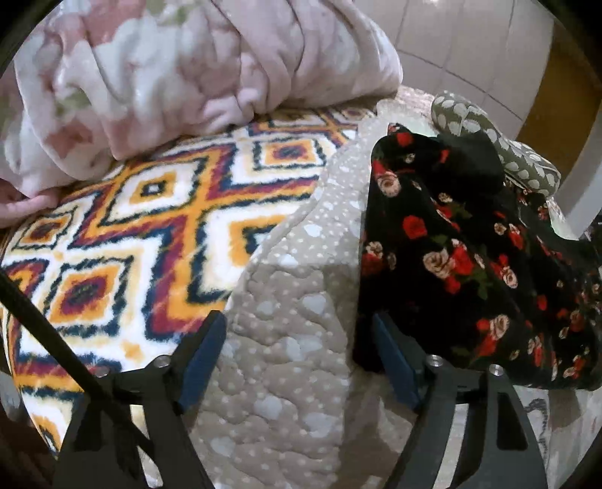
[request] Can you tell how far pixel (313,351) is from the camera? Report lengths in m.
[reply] About 0.114 m
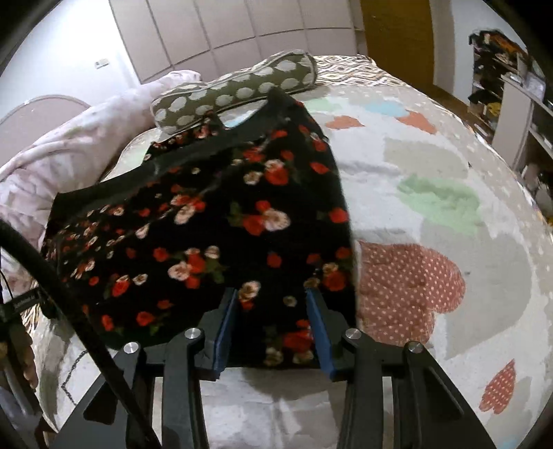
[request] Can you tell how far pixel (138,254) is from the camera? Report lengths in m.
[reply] About 0.130 m
